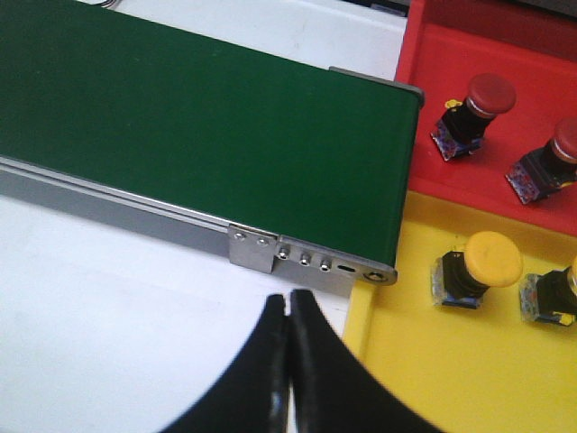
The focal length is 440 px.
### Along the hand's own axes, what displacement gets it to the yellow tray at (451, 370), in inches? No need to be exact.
right: 5 inches, down: 6 inches, forward: 6 inches

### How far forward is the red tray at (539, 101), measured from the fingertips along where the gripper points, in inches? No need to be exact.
14 inches

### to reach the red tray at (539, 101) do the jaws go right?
yep

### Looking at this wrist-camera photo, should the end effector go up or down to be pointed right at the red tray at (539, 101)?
up

